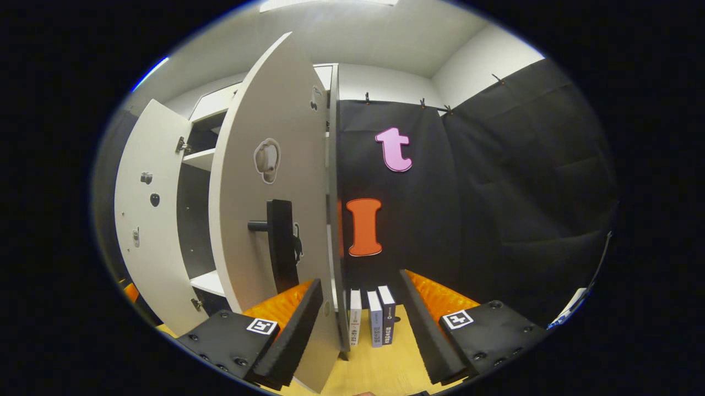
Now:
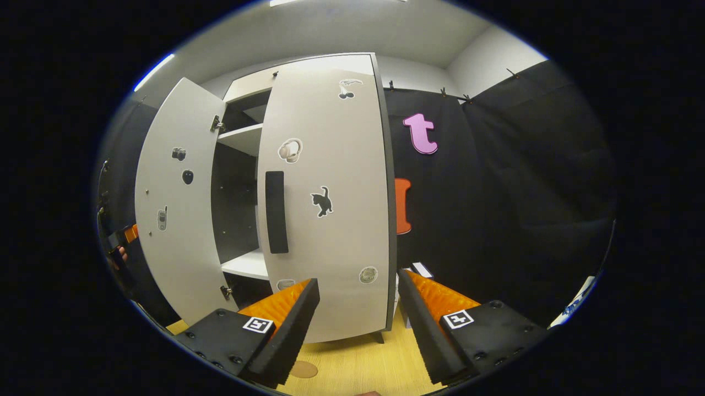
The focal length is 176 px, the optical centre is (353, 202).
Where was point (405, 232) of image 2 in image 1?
[374, 254]
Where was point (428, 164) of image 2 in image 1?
[400, 182]
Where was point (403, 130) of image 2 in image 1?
[375, 147]
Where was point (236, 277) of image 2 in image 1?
[202, 292]
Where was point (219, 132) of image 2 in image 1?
[184, 153]
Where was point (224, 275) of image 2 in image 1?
[194, 289]
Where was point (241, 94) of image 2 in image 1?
[208, 113]
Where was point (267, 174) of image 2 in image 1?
moved
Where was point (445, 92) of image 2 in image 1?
[424, 103]
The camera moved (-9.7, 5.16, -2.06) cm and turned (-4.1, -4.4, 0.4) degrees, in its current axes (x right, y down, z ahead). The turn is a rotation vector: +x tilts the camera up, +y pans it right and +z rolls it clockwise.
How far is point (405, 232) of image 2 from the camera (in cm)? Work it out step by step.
Match in image 1: (374, 254)
Lens distortion: too large to triangulate
Depth ≈ 87.8 cm
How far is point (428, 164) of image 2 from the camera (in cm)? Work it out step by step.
Match in image 1: (400, 182)
Lens distortion: too large to triangulate
Depth ≈ 89.2 cm
